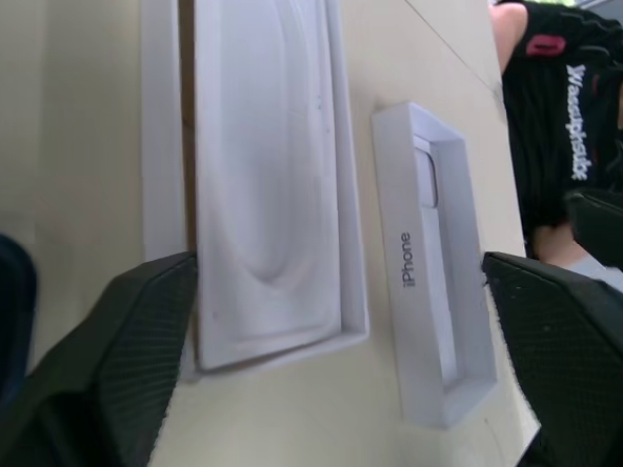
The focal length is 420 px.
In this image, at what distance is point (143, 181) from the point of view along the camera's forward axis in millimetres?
114

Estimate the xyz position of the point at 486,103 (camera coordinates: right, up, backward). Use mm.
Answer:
(198, 148, -470)

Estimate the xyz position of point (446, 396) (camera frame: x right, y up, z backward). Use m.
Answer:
(0.082, -0.099, -0.252)

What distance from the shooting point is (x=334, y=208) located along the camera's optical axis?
0.16 metres

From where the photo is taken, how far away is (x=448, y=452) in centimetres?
27.7

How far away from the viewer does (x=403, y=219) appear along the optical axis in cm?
23.6

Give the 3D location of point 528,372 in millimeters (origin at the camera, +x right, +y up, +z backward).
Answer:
(43, -28, -82)

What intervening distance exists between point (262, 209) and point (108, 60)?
61mm

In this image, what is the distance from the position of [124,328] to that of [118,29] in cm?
9.7

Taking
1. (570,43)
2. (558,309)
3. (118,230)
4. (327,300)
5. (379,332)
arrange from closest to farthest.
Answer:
(558,309) → (118,230) → (327,300) → (379,332) → (570,43)

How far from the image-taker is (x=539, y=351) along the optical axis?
7.8 centimetres

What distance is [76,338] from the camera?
0.196 ft

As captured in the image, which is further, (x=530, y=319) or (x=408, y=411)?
(x=408, y=411)

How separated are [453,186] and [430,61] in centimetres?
11.1

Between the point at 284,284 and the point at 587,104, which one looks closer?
the point at 284,284

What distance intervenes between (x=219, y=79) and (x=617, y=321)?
11.2 cm

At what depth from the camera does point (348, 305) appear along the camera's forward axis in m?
0.17

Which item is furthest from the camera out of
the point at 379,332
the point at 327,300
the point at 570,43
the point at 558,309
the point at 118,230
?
the point at 570,43

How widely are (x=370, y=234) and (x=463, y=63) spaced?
0.28 meters

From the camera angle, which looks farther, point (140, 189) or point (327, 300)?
point (327, 300)

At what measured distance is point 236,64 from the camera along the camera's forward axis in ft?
0.43

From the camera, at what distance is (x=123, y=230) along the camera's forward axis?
109 millimetres

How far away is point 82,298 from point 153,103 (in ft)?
0.19
